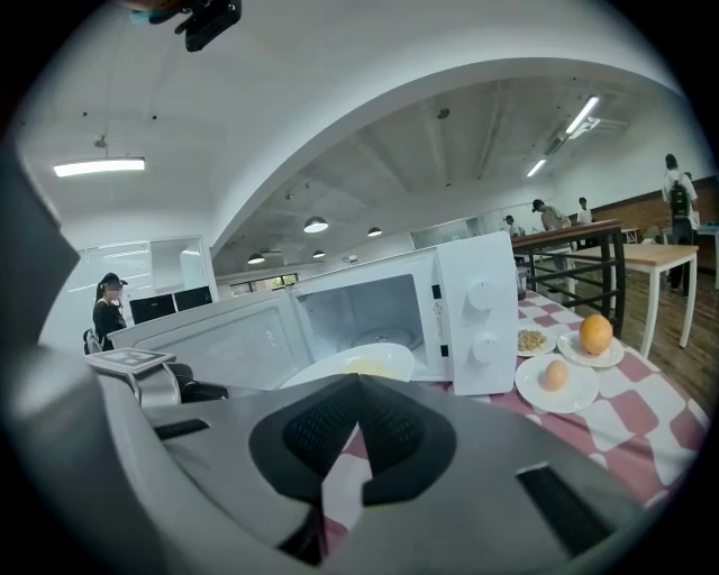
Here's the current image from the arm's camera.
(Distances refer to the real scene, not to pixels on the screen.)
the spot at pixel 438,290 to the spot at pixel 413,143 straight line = 10.7 ft
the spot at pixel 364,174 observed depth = 9.9 ft
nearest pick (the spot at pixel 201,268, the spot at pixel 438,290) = the spot at pixel 438,290
